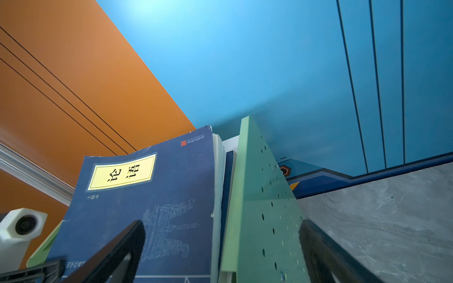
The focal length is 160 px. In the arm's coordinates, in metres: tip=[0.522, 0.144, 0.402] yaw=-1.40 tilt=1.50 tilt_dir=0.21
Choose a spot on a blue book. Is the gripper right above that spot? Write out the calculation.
Blue book: pixel (159, 185)
Where the gripper would land: (246, 254)
Error right in the picture: about -0.074 m
Error up in the picture: about 0.069 m
Picture right, in the arm's axes = (cos(yaw), sin(yaw)) = (cos(-1.40), sin(-1.40)) = (0.170, -0.985)
Picture up, in the arm's axes = (-sin(yaw), cos(yaw)) = (0.985, 0.170)
Move = error right * picture right + error up * picture up = -0.074 * (0.170, -0.985) + 0.069 * (0.985, 0.170) = (0.055, 0.085) m
New position = tip + move = (0.522, 0.144) + (0.055, 0.085) = (0.577, 0.229) m
Distance to move = sqrt(0.055^2 + 0.085^2) = 0.101 m
Lined up (within 0.02 m)? 0.101 >= 0.02, so no
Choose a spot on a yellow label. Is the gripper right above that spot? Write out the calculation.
Yellow label: pixel (111, 175)
Where the gripper would land: (246, 254)
Error right in the picture: about -0.152 m
Error up in the picture: about 0.104 m
Picture right, in the arm's axes = (cos(yaw), sin(yaw)) = (cos(-1.40), sin(-1.40)) = (0.170, -0.985)
Picture up, in the arm's axes = (-sin(yaw), cos(yaw)) = (0.985, 0.170)
Move = error right * picture right + error up * picture up = -0.152 * (0.170, -0.985) + 0.104 * (0.985, 0.170) = (0.077, 0.167) m
New position = tip + move = (0.522, 0.144) + (0.077, 0.167) = (0.599, 0.311) m
Distance to move = sqrt(0.077^2 + 0.167^2) = 0.184 m
Lined up (within 0.02 m)? 0.184 >= 0.02, so no
